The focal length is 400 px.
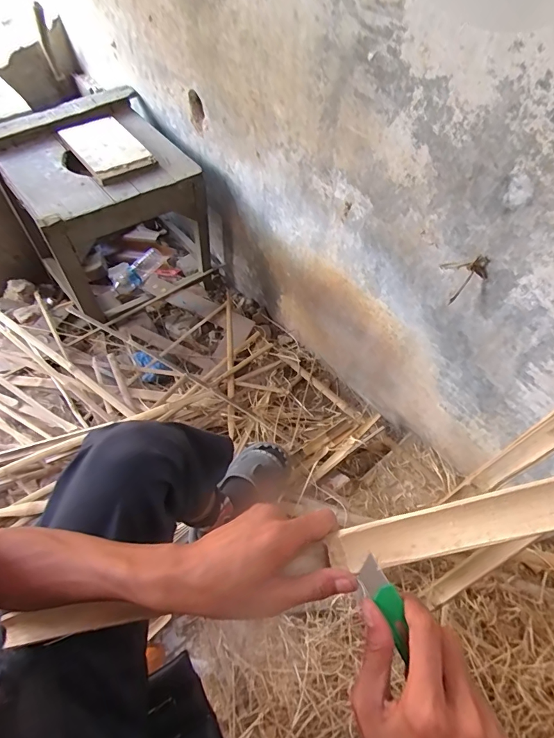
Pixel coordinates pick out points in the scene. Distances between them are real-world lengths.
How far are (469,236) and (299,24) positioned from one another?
1.463 feet

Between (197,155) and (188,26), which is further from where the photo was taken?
(197,155)

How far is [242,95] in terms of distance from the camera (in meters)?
0.833

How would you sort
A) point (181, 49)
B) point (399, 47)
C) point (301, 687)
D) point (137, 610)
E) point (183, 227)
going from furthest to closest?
1. point (183, 227)
2. point (181, 49)
3. point (301, 687)
4. point (399, 47)
5. point (137, 610)

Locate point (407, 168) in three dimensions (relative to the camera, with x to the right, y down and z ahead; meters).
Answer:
(0.212, -0.326, 0.644)

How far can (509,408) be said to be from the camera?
2.484 feet

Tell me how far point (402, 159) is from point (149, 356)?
2.688 ft

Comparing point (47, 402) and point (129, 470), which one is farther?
point (47, 402)

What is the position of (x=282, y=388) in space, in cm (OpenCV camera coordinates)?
(1.5, 5.5, 112.1)

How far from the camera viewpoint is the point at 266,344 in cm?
118.1

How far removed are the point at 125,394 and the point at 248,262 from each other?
0.527 meters

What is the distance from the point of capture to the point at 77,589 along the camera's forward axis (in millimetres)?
351

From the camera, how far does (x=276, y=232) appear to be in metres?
1.015

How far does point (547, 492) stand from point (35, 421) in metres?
1.111

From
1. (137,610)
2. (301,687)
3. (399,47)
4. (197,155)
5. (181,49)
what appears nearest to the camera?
(137,610)

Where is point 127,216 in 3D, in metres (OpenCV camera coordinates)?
(-0.360, -0.367, 0.955)

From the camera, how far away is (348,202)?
2.545 feet

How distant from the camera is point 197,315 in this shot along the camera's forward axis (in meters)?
1.232

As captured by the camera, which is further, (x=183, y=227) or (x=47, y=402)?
(x=183, y=227)

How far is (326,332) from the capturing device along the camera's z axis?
1.113m

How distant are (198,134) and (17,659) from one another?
109.5 cm

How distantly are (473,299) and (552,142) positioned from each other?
25.6 cm

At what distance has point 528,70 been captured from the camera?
18.12 inches
